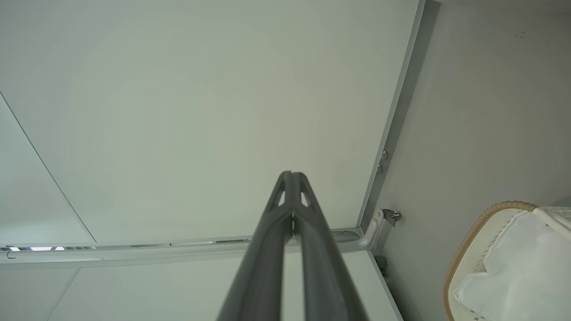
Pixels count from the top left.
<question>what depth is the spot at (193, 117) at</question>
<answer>Approximately 26.3 inches</answer>
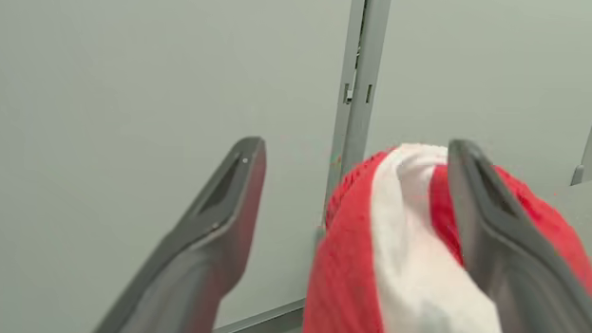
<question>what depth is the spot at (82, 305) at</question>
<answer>Approximately 26.2 inches</answer>
